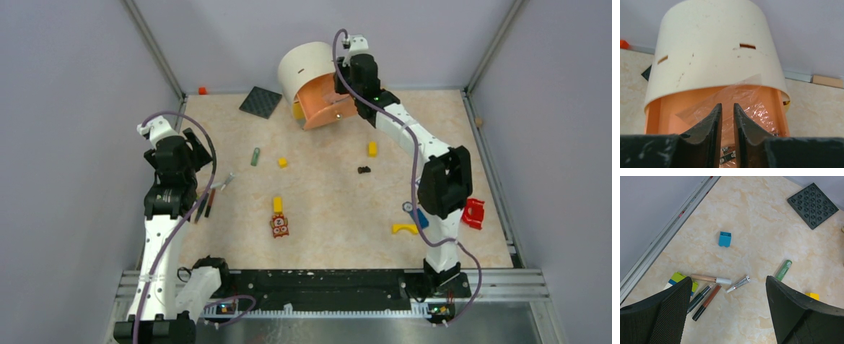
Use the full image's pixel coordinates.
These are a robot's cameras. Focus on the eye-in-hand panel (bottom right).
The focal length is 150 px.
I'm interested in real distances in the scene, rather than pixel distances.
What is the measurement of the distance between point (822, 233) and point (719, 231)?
0.33m

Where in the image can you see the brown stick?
(707, 301)

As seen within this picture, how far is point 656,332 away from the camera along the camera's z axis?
7.5cm

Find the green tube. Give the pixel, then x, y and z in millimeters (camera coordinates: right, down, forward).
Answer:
[783,270], at (141, 28, 418)

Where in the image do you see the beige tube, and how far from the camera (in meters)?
(711, 278), 0.385 meters

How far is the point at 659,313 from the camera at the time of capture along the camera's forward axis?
78 mm

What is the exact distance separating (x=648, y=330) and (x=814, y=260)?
19.07 inches

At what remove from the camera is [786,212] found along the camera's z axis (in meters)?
0.49

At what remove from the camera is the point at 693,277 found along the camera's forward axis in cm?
38.3

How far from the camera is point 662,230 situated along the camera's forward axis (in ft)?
1.39

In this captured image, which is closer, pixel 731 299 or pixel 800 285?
pixel 731 299

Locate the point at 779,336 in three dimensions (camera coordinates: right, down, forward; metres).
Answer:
(0.035, 0.057, 0.113)

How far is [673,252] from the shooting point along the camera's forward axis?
1.316 ft

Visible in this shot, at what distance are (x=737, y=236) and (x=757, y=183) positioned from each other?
0.21 metres

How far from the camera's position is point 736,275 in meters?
0.41

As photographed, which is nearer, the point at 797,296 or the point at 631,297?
the point at 797,296

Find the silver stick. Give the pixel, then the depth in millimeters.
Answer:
[738, 284], 395 millimeters

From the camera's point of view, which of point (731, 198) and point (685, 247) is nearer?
point (685, 247)

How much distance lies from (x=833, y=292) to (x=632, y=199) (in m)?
0.56

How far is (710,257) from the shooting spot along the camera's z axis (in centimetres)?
41.1

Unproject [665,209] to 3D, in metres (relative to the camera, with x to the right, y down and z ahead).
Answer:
(-0.182, -0.138, 0.408)
